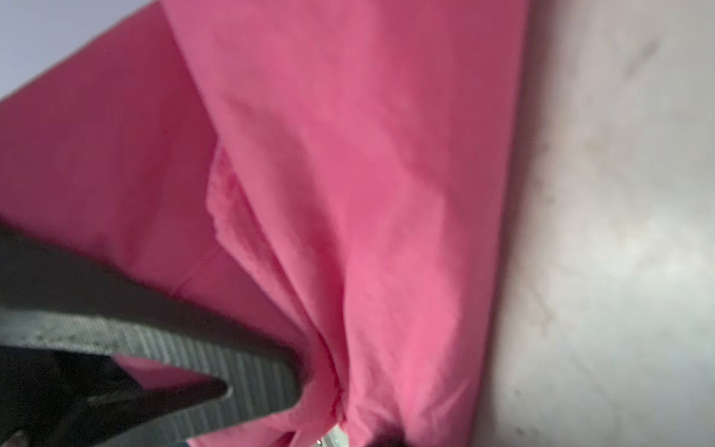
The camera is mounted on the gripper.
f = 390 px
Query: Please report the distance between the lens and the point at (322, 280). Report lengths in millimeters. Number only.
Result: 77
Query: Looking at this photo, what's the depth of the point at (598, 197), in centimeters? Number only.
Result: 4.1
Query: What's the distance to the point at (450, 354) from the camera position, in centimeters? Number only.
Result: 6.3
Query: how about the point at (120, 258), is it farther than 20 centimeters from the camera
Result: No.
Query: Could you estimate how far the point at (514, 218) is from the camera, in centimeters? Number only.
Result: 5.4
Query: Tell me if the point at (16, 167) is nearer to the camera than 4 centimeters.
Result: No.
